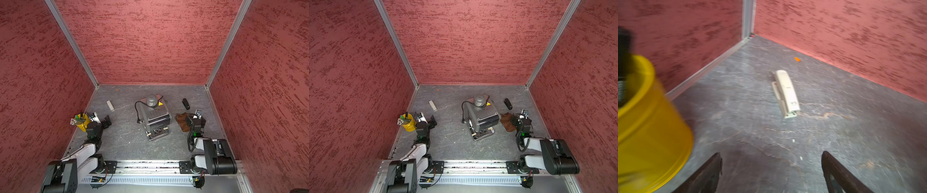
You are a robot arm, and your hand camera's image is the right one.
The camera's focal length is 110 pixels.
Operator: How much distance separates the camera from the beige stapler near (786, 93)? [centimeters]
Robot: 22.4cm
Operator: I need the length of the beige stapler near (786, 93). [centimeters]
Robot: 10.5cm
